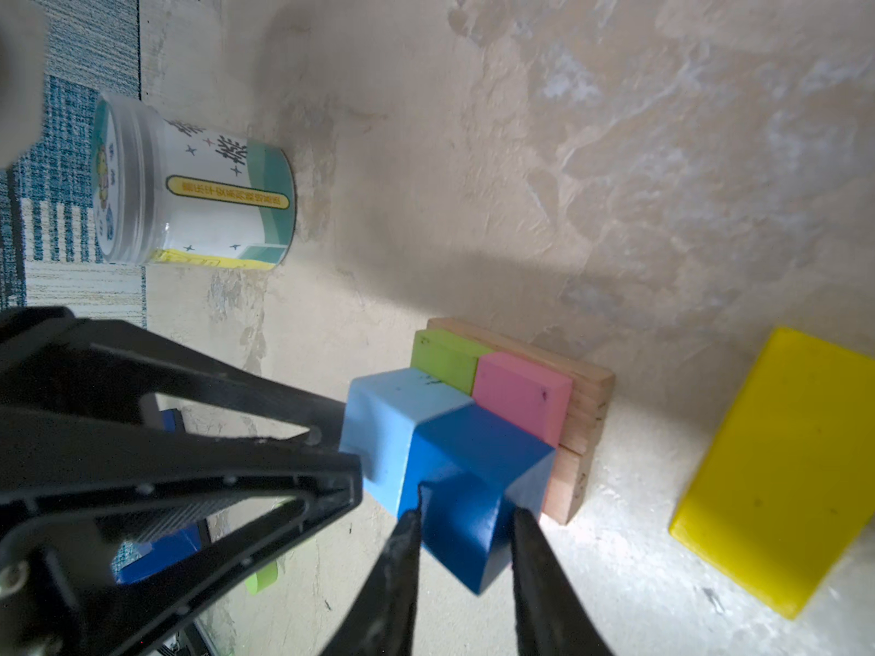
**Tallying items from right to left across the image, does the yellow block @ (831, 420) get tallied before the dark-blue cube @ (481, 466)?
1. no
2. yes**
2

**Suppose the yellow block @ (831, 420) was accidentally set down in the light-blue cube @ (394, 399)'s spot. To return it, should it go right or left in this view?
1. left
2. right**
2

